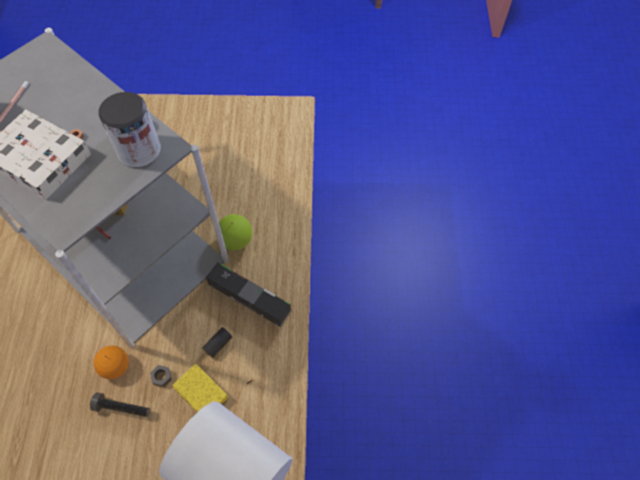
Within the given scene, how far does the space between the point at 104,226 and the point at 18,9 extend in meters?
2.028

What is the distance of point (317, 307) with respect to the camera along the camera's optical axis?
6.654ft

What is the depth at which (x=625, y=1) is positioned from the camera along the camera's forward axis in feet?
9.080

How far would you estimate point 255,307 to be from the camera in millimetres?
1327

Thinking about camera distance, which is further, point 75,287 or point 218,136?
point 218,136

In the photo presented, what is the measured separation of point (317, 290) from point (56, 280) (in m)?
0.894

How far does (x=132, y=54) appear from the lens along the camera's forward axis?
2.591 meters

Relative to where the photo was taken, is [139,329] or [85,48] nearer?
[139,329]

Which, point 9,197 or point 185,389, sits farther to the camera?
point 185,389

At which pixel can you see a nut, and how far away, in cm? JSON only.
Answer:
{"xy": [157, 372], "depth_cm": 128.2}

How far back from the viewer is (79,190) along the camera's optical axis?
39.66 inches

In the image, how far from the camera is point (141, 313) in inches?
53.12

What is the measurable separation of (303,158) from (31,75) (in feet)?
2.177

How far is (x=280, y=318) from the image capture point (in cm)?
130.8

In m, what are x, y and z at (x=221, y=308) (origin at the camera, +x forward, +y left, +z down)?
(1.363, 0.220, 0.153)

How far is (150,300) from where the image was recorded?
4.477 feet

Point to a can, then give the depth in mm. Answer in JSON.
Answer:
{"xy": [130, 129], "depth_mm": 945}

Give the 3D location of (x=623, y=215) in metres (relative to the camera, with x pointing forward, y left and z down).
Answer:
(2.209, -1.098, -0.089)

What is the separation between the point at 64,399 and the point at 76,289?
0.247 metres
